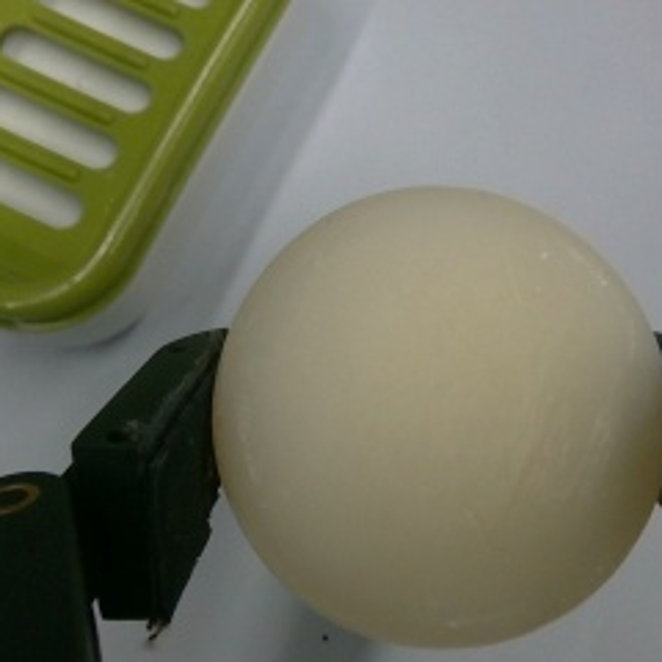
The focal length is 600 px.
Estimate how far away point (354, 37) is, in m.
0.18
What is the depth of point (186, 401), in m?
0.08
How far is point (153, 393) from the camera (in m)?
0.08
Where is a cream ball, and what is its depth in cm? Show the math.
Pixel: (439, 423)
Edge pixels: (278, 256), (602, 580)
Size in the image = sqrt((602 - 278)^2 + (580 - 256)^2) = 458 px
Physical size ≈ 6.1 cm
Distance = focal length * physical size / size in the image = 600 * 6.1 / 458 = 8.0 cm
